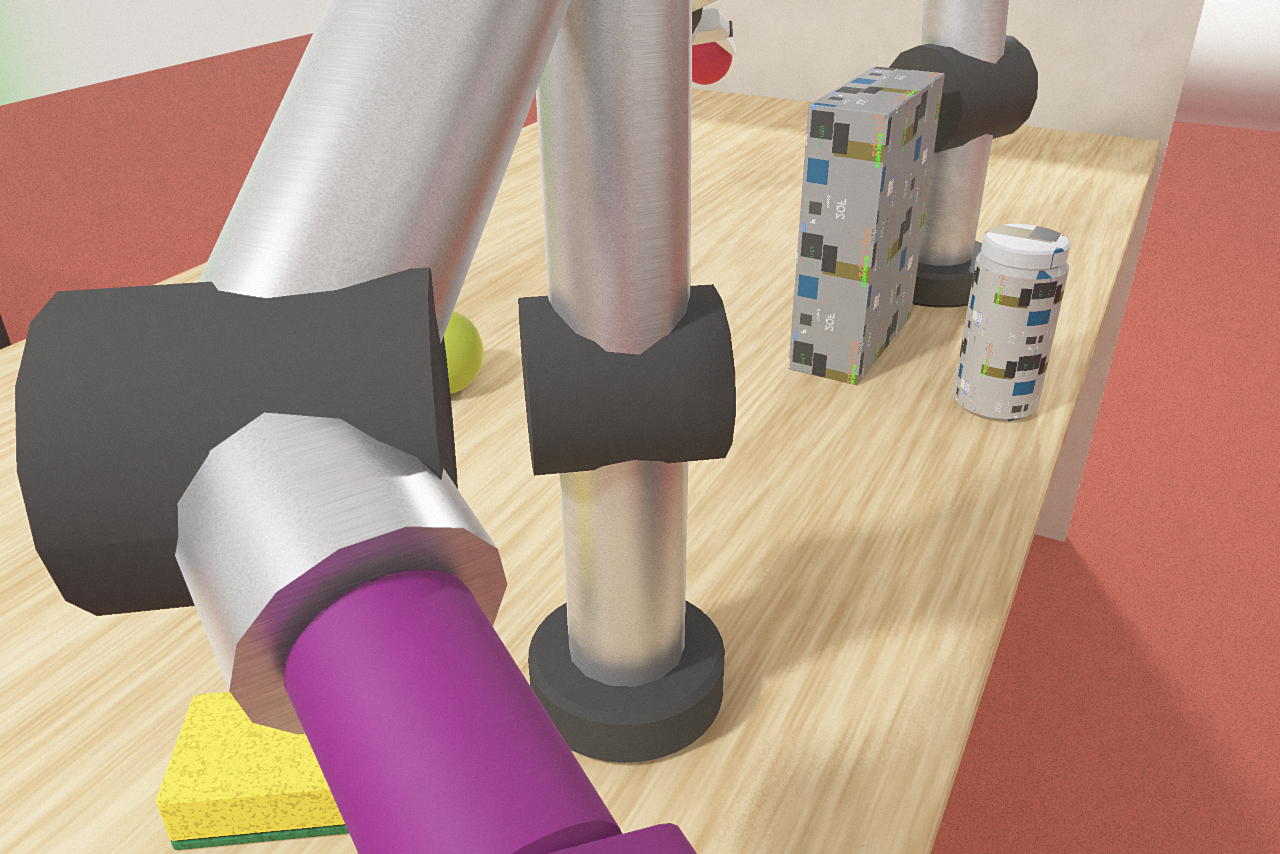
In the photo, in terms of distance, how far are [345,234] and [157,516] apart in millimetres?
78

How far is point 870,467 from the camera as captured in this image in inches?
30.11

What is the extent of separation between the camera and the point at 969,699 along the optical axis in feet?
1.850

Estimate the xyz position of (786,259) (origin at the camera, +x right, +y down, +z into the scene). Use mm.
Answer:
(161, -184, 1123)

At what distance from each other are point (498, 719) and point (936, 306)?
0.900 metres

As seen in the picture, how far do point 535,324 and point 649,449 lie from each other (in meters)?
0.073

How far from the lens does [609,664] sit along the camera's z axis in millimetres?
519

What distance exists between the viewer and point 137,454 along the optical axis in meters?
0.220

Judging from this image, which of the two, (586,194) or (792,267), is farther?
(792,267)

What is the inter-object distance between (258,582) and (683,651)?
372 millimetres

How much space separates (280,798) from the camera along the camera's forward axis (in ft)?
1.554

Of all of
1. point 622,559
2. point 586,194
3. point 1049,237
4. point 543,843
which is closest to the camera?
point 543,843

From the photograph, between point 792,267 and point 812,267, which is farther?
point 792,267

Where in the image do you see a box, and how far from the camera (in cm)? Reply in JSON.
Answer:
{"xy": [861, 219], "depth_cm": 80.4}

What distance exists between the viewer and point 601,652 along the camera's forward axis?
517mm

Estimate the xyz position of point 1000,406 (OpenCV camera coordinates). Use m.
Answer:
(0.285, -0.016, 0.808)

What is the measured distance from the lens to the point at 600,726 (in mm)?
512

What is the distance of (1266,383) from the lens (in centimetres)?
241.6
